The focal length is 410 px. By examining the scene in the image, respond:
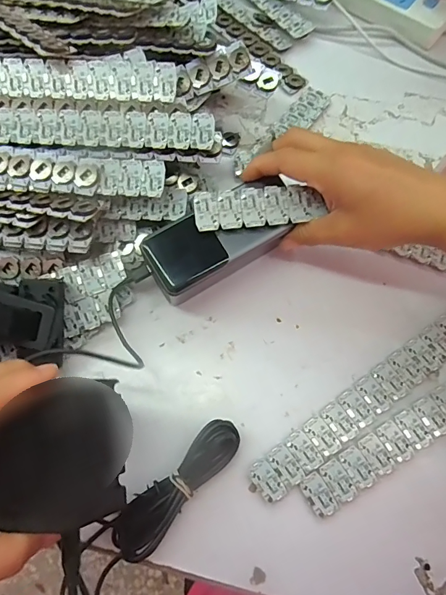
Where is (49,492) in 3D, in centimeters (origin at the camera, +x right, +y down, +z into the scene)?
(-9.8, 11.0, 23.3)

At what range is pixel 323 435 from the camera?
0.32m

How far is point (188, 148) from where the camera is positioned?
324mm

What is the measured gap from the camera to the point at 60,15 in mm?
368

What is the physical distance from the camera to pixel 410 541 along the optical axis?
11.84 inches

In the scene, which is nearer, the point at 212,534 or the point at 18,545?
the point at 18,545

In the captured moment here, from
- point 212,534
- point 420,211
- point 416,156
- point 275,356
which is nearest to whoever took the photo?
point 420,211

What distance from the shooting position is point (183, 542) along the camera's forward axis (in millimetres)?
300

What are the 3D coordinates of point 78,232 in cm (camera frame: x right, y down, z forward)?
(-11.4, -5.1, 32.2)

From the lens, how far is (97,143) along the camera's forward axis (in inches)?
12.91

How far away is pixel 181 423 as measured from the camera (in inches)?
12.84

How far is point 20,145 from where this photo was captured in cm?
33.1

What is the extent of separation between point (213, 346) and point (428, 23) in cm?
40.8

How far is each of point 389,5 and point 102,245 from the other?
399mm

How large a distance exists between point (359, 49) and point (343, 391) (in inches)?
14.39

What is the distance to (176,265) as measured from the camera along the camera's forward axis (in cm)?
32.4

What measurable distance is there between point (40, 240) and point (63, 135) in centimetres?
8.7

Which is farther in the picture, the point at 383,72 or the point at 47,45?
the point at 383,72

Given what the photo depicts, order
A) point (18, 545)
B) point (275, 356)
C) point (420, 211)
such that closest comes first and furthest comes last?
point (18, 545) < point (420, 211) < point (275, 356)

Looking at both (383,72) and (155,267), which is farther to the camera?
(383,72)

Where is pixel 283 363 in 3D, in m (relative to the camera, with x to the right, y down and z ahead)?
(0.051, 0.055, 0.346)

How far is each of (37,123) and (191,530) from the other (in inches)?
13.29

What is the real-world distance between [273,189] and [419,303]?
16.1 centimetres
